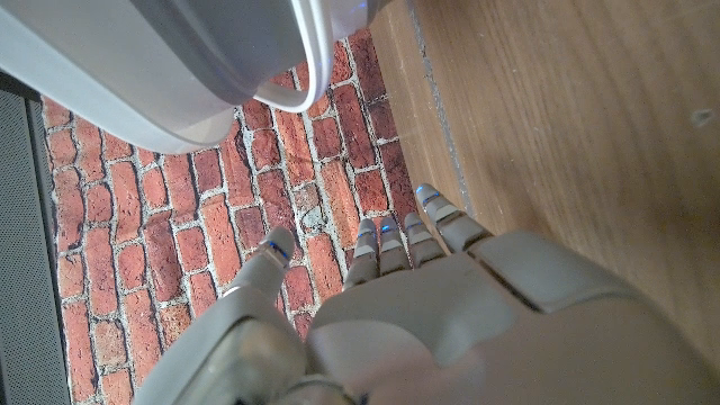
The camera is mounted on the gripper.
closest to cam between the spot at (608, 164) and the spot at (74, 386)?
the spot at (608, 164)
Give me the range from the camera to the spot at (316, 133). Give it in cm.
approximately 56.0 cm
is the spot at (102, 351) further away than 100 cm from cam
(Y/N)
N
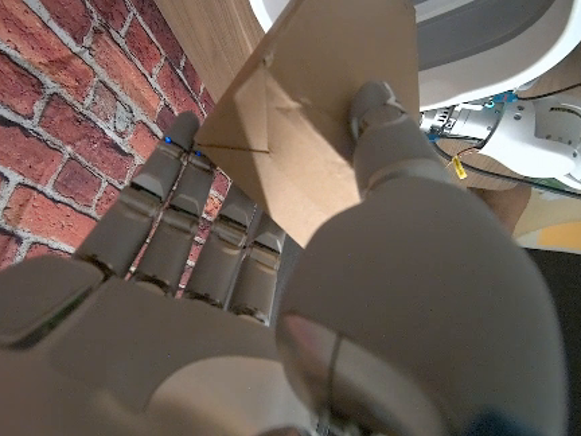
closest to cam between the spot at (171, 18) and the spot at (31, 39)?
the spot at (31, 39)
Give me the range from the camera to the spot at (455, 125). Give it in cm.
approximately 39.8 cm
is the spot at (534, 240) further away than 100 cm from cam
(Y/N)
Y
